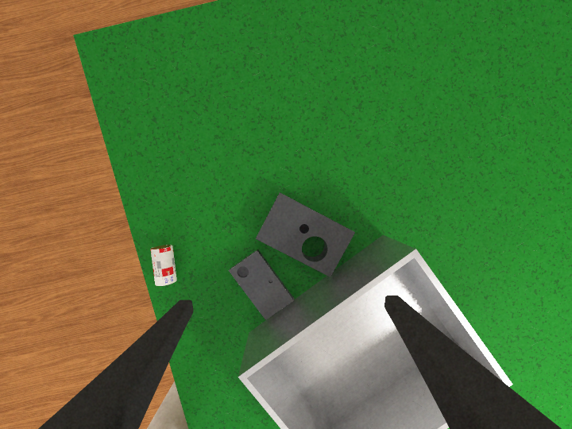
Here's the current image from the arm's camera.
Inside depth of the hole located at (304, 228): 1.0in
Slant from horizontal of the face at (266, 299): 0 degrees
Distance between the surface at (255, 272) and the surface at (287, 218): 4.4in
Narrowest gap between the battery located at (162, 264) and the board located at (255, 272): 3.5in
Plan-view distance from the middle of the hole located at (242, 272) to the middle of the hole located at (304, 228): 5.1in
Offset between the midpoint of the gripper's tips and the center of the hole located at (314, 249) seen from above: 2.3in
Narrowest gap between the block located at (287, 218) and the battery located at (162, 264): 5.6in
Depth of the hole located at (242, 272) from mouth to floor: 0.3in
